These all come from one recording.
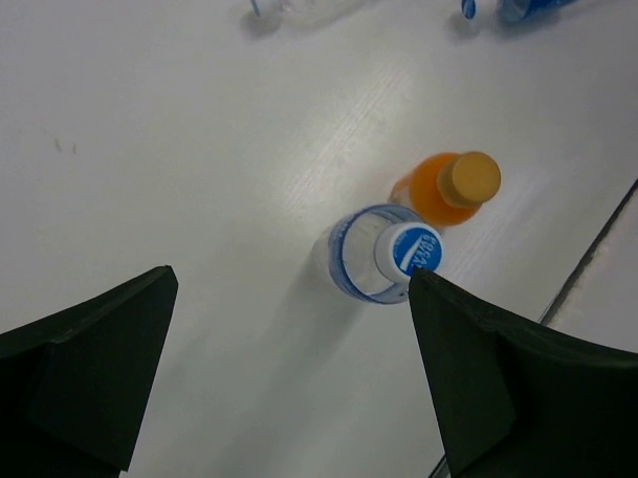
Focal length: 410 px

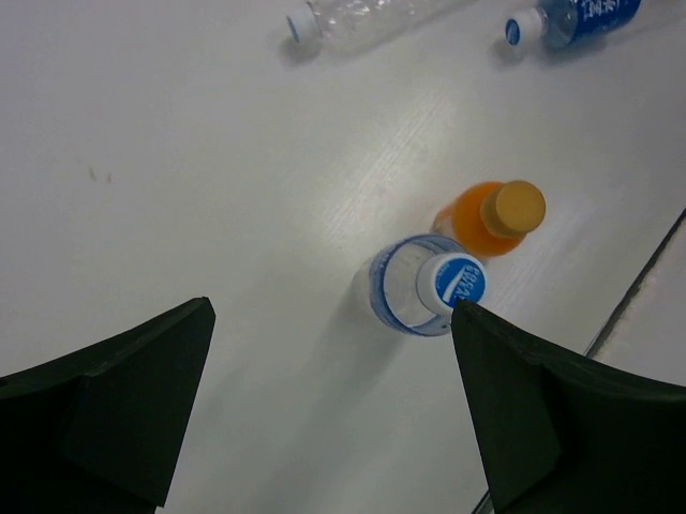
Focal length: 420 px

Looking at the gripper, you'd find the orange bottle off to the right in this shot.
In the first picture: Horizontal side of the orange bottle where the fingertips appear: left
